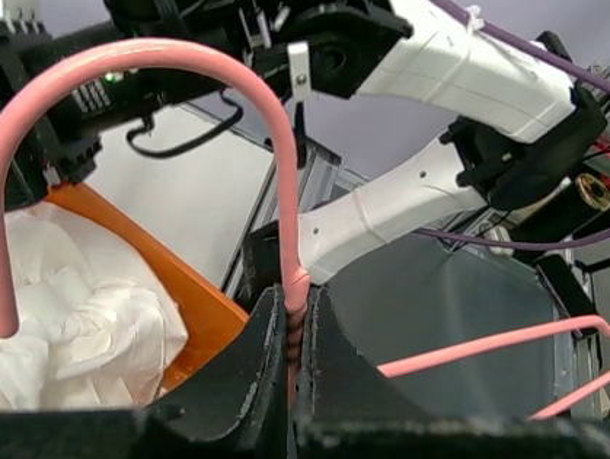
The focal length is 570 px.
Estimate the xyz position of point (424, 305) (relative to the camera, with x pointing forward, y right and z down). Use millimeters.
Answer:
(831, 175, 111)

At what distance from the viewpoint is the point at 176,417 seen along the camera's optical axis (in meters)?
0.072

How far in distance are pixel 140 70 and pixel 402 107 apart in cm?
55.6

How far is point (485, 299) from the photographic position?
889 mm

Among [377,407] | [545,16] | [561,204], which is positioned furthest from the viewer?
[561,204]

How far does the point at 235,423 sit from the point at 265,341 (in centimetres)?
3.7

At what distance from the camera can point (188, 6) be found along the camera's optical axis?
0.282 meters

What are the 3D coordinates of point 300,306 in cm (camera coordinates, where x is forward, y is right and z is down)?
(12.7, -0.1, 1.7)

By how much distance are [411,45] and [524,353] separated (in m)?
0.669

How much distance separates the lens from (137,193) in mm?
740

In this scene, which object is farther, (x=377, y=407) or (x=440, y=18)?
(x=440, y=18)

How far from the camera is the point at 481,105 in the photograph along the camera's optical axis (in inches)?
15.56

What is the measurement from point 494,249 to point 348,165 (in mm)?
286

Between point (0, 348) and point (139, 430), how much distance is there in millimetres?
445

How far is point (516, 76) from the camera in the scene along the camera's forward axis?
1.240 feet

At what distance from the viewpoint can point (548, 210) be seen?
3.014ft

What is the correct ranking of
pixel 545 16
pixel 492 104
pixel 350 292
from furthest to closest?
1. pixel 350 292
2. pixel 545 16
3. pixel 492 104

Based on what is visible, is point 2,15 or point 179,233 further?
point 179,233

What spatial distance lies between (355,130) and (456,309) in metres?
0.309

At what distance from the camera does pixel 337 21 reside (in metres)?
0.298

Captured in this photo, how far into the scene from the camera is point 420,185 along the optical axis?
505mm

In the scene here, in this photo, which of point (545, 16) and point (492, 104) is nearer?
point (492, 104)

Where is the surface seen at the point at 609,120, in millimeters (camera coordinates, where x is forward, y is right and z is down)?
(723, 393, -141)
